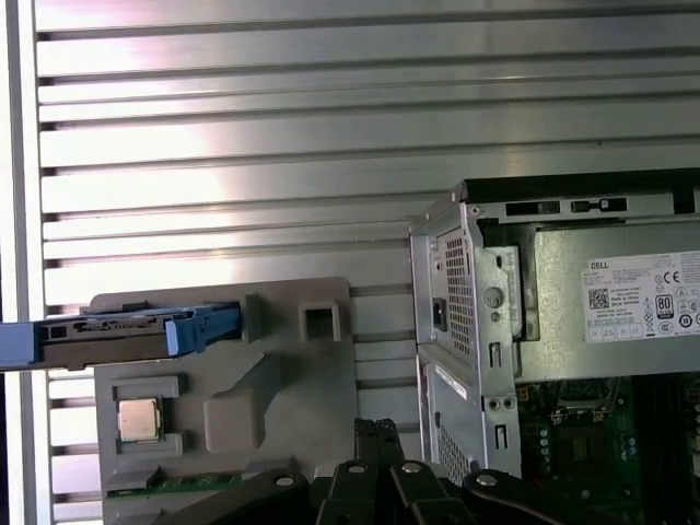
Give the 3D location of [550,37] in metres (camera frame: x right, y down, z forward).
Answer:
(0.179, -0.204, 0.381)

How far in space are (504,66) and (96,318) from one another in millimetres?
372

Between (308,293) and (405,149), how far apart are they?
15.0 centimetres

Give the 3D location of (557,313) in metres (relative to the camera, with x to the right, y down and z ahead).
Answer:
(0.104, 0.023, 0.216)

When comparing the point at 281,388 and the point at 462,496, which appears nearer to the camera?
the point at 462,496

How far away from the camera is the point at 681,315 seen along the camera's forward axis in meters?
0.218

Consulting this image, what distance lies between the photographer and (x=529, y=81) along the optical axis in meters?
0.380

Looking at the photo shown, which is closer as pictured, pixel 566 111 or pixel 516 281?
pixel 516 281

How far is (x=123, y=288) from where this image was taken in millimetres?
366

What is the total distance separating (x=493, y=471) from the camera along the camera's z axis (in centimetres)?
11.0

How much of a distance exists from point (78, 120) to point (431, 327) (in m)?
0.350

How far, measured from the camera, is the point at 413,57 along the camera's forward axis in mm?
377

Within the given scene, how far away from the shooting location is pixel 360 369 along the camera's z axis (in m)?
0.369

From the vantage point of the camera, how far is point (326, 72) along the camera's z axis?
375 millimetres

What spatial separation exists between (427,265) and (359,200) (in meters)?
0.080

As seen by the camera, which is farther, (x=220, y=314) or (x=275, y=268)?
(x=275, y=268)

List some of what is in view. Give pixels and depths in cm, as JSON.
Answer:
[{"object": "disk", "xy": [121, 334], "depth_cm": 21.4}]

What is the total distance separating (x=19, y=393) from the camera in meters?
0.362
